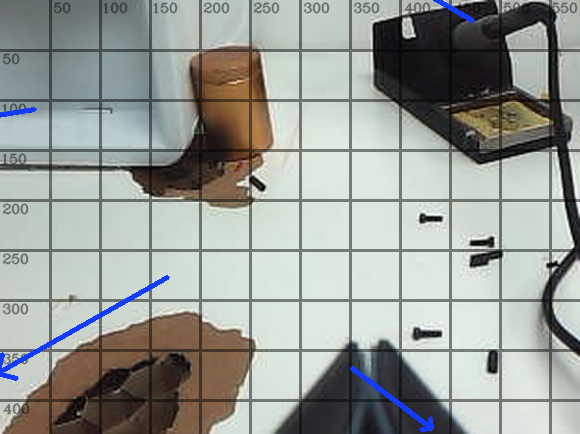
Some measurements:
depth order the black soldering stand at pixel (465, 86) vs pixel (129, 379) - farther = black soldering stand at pixel (465, 86)
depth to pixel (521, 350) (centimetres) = 38
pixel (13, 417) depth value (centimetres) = 37
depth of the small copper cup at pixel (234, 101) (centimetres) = 56
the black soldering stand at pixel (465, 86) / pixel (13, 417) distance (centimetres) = 38
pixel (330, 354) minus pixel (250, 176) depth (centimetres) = -15
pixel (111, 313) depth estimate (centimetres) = 43
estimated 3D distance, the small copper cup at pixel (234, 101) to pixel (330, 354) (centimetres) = 23
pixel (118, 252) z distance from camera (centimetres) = 48
